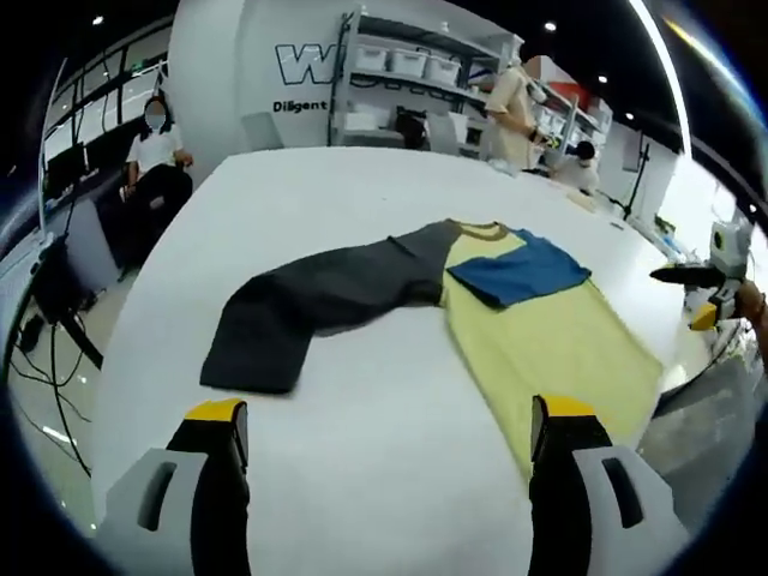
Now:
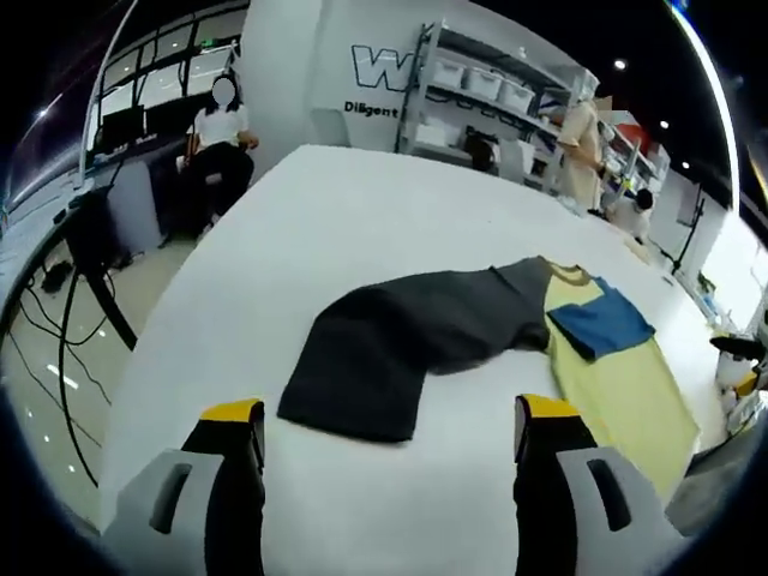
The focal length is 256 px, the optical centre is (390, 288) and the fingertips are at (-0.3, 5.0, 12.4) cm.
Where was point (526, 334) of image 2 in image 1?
[413, 291]
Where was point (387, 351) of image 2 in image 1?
[278, 323]
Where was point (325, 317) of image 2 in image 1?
[230, 305]
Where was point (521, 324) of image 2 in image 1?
[406, 283]
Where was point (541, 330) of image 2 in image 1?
[432, 286]
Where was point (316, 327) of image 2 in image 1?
[224, 314]
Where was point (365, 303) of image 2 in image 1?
[259, 287]
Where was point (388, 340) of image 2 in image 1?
[277, 314]
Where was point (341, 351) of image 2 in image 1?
[242, 329]
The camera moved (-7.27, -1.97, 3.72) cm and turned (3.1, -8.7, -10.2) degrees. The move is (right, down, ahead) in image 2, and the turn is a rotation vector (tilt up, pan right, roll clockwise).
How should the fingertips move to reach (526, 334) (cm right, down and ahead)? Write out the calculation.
Match in image 1: (413, 291)
Lens distortion: too large to triangulate
Estimated depth ≈ 22.9 cm
Right of the camera ≈ 13.7 cm
Down from the camera ≈ 4.6 cm
From the fingertips = (right, down, depth) − fingertips = (13.7, 4.6, 22.9) − (-0.3, 5.0, 12.4) = (14.0, -0.4, 10.5) cm
Between the fingers? no
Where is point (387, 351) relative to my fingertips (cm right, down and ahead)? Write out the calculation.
Match in image 1: (278, 323)
Lens distortion: too large to triangulate
Estimated depth ≈ 19.5 cm
Right of the camera = (x − centre x) × depth / focal length = (387 − 390) × 19.5 / 256 = -0.2 cm
Down from the camera = (y − centre y) × depth / focal length = (351 − 288) × 19.5 / 256 = 4.8 cm
From the fingertips = (right, down, depth) − fingertips = (-0.2, 4.8, 19.5) − (-0.3, 5.0, 12.4) = (0.1, -0.2, 7.1) cm
Between the fingers? no
